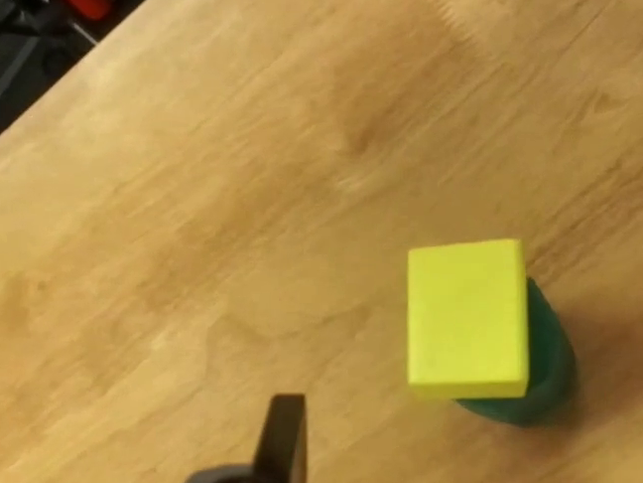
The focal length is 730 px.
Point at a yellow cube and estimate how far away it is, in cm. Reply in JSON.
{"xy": [467, 276], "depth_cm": 17.2}
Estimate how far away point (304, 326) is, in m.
0.260
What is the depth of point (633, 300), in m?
0.221
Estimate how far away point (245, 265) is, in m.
0.275
